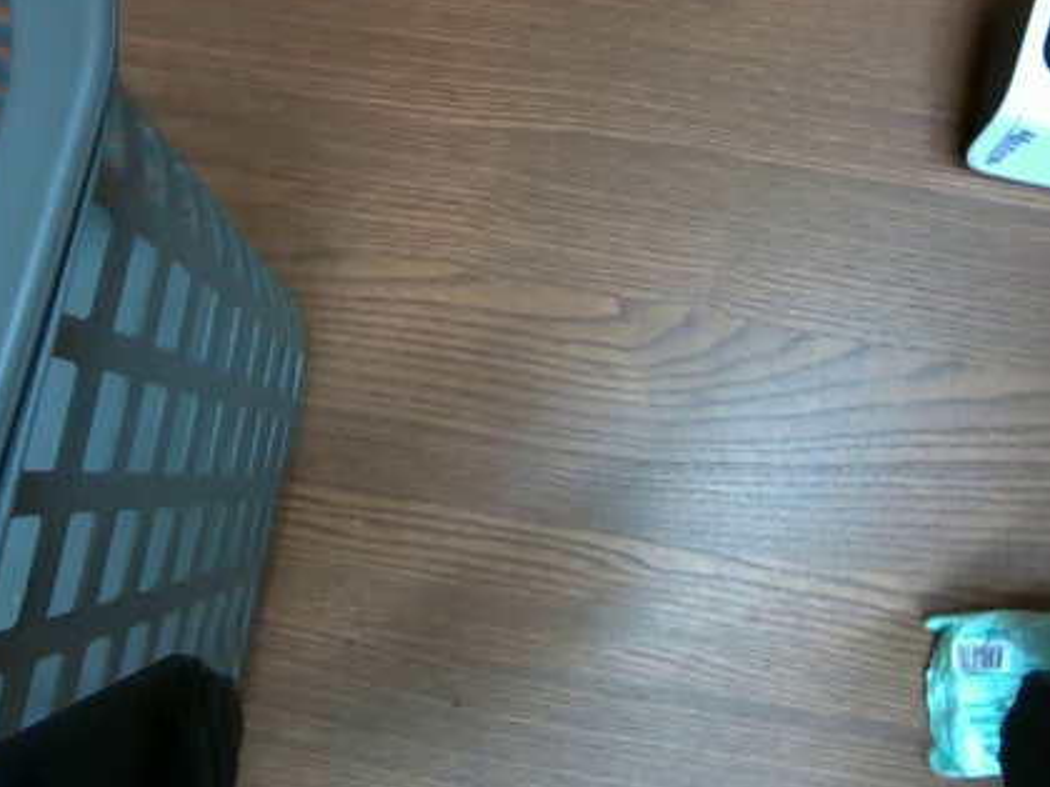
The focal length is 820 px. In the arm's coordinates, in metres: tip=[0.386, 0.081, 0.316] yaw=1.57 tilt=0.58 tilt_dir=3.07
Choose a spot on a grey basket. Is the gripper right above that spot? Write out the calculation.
Grey basket: pixel (6, 366)
Where the gripper would land: (581, 560)
Error right in the picture ≈ -0.100 m
Error up in the picture ≈ 0.047 m
Picture right, in the arm's axes = (cos(yaw), sin(yaw)) = (cos(1.57), sin(1.57)) = (0.001, 1.000)
Picture up, in the arm's axes = (-sin(yaw), cos(yaw)) = (-1.000, 0.001)
Move = error right × picture right + error up × picture up = -0.100 × (0.001, 1.000) + 0.047 × (-1.000, 0.001) = (-0.047, -0.100) m
New position = tip + move = (0.386, 0.081) + (-0.047, -0.100) = (0.339, -0.019) m
Length of the move = √((-0.047)² + (-0.100)²) = 0.110 m
Lined up (within 0.02 m)? 0.110 ≥ 0.02, so no
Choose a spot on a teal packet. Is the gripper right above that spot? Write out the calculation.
Teal packet: pixel (996, 645)
Where the gripper would land: (581, 560)
Error right in the picture ≈ 0.204 m
Error up in the picture ≈ -0.040 m
Picture right, in the arm's axes = (cos(yaw), sin(yaw)) = (cos(1.57), sin(1.57)) = (0.001, 1.000)
Picture up, in the arm's axes = (-sin(yaw), cos(yaw)) = (-1.000, 0.001)
Move = error right × picture right + error up × picture up = 0.204 × (0.001, 1.000) + (-0.040) × (-1.000, 0.001) = (0.040, 0.204) m
New position = tip + move = (0.386, 0.081) + (0.040, 0.204) = (0.426, 0.285) m
Length of the move = √(0.040² + 0.204²) = 0.208 m
Lined up (within 0.02 m)? 0.208 ≥ 0.02, so no
